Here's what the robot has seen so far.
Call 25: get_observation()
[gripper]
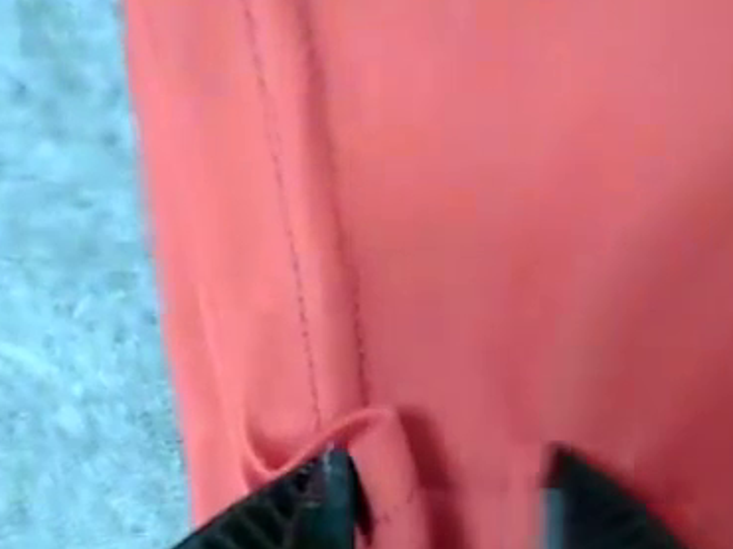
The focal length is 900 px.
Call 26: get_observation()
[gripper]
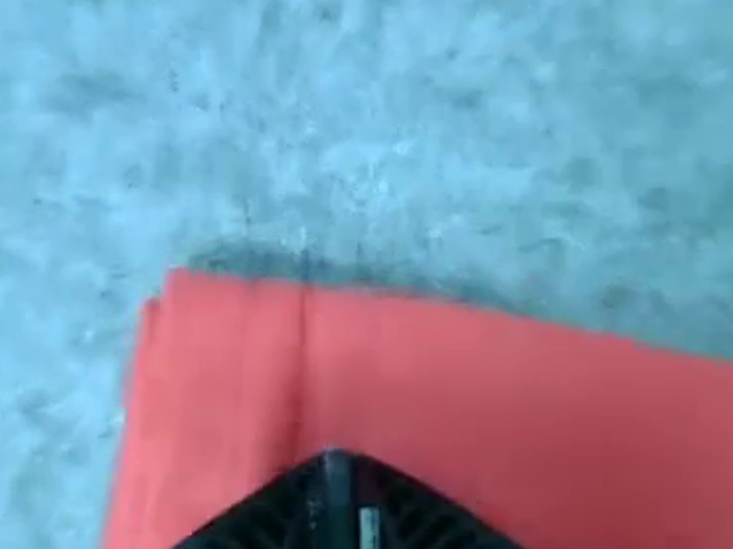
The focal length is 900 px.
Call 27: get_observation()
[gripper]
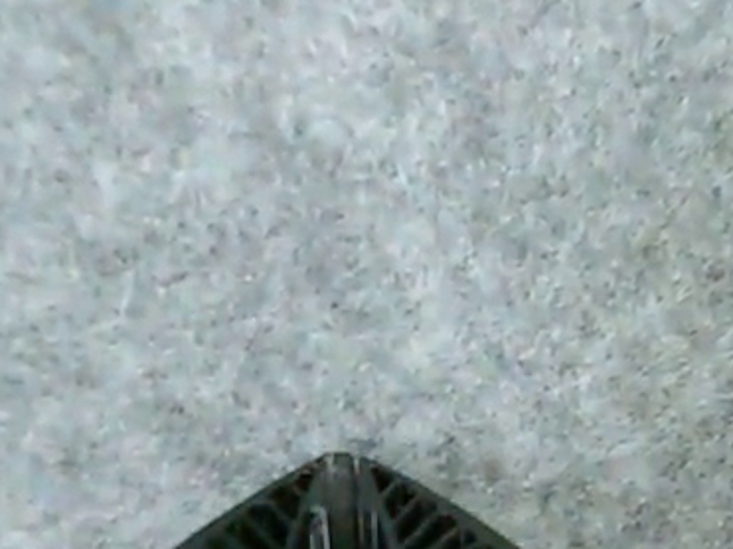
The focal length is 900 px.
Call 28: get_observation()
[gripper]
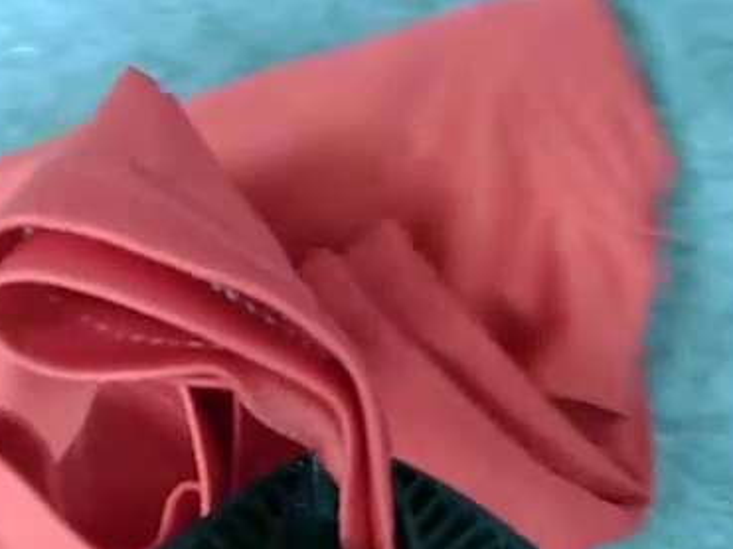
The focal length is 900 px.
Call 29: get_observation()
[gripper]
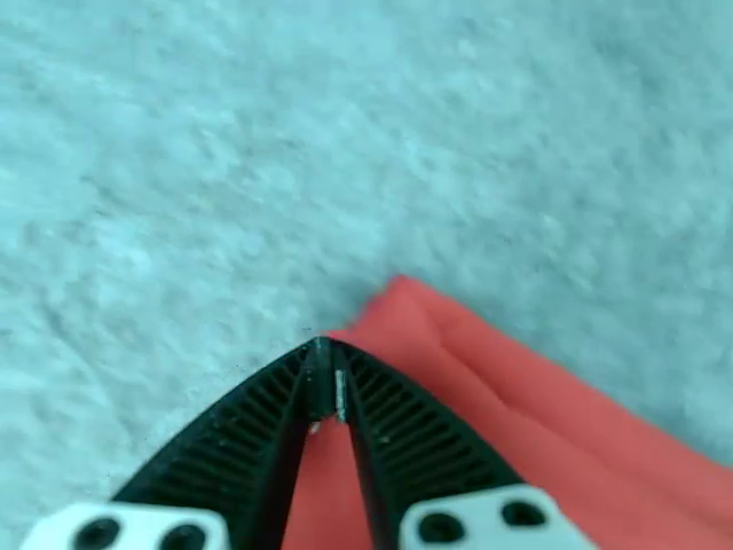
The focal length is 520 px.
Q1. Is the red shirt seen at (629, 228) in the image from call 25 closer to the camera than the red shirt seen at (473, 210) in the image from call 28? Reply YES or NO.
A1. YES

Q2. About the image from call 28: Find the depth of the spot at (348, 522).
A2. approx. 117 mm

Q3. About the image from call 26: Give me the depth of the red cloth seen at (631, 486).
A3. approx. 127 mm

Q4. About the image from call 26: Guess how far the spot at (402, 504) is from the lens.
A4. approx. 114 mm

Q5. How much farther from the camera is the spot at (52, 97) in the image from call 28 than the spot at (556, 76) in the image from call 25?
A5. 94 mm

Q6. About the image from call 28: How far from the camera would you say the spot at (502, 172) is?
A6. approx. 211 mm

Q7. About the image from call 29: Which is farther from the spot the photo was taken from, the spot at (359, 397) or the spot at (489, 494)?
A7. the spot at (359, 397)

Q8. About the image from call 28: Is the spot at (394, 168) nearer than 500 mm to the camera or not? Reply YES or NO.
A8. YES

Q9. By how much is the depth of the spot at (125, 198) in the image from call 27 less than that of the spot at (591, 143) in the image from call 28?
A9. 75 mm

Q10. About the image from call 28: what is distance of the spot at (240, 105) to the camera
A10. approx. 213 mm

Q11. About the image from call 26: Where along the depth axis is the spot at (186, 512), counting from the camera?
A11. approx. 121 mm

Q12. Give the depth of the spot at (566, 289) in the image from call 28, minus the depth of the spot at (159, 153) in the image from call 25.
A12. 88 mm

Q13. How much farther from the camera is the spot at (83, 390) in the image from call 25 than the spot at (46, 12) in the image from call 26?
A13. 24 mm

